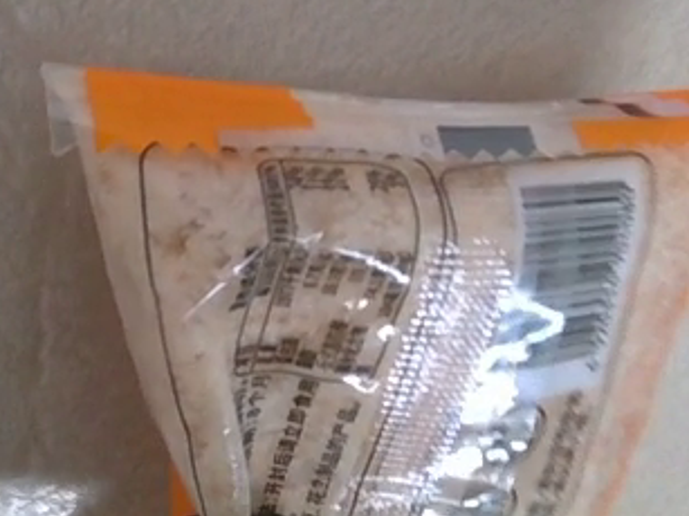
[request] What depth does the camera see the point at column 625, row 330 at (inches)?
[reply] 3.8 in
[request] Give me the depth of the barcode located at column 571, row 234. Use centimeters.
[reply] 8.8 cm
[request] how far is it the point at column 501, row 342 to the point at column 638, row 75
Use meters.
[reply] 0.047 m
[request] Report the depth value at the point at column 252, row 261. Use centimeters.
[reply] 7.5 cm
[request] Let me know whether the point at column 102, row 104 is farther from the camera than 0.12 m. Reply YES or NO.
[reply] NO
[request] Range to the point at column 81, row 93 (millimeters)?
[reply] 76 mm
